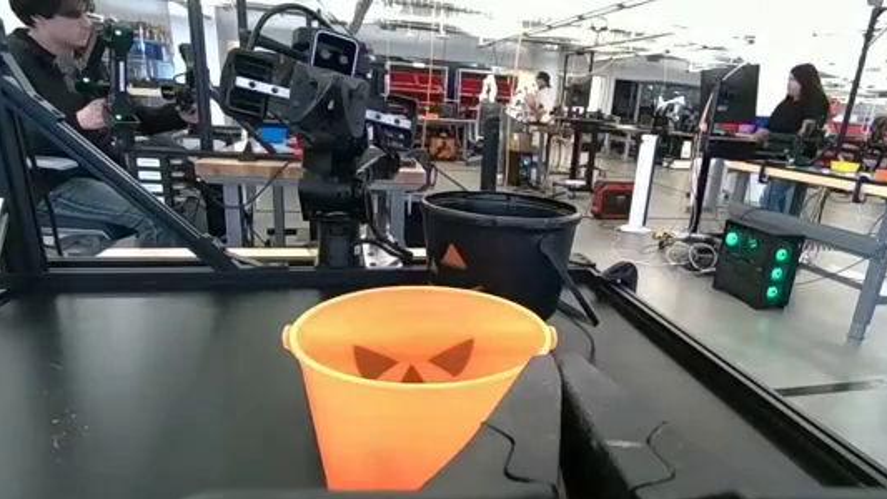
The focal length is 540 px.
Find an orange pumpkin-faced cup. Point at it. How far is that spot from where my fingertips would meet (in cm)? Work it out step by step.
Where the fingertips would meet: pixel (554, 388), depth ~ 10.9 cm
Orange pumpkin-faced cup: pixel (411, 355), depth ~ 37.9 cm
Forward = object depth - fingertip depth = 37.9 - 10.9 = 27.0 cm
Right of the fingertips ~ -7.4 cm
Down from the fingertips ~ 2.2 cm
Total distance = sqrt(forward**2 + right**2 + down**2) = sqrt(27.0**2 + (-7.4)**2 + 2.2**2) = 28.1 cm
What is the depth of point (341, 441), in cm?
27.3
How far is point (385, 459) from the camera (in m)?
0.266
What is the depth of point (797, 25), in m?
4.239
